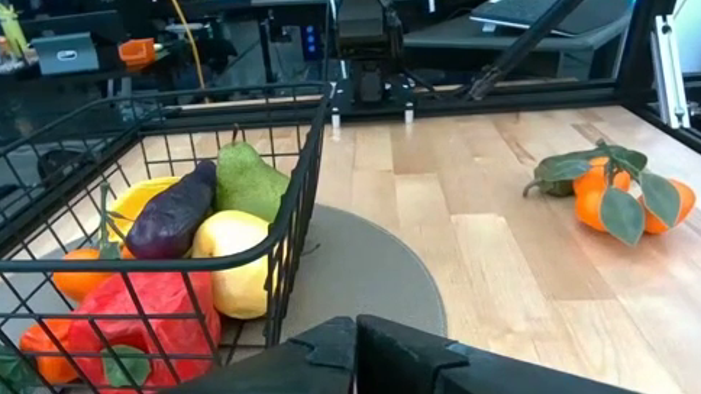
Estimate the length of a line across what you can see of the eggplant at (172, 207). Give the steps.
Actual size ≈ 3.6 cm
Edges: (156, 196), (199, 225)
Size in the image = sqrt((199 - 156)^2 + (225 - 196)^2) = 52 px
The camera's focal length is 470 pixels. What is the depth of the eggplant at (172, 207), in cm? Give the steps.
Distance from the camera = focal length * actual size / size in the image = 470 * 3.6 / 52 = 32.5 cm
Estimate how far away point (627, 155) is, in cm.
45.3
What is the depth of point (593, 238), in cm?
39.4
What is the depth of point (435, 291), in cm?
34.9
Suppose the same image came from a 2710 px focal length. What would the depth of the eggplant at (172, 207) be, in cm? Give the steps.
Distance from the camera = focal length * actual size / size in the image = 2710 * 3.6 / 52 = 187.6 cm
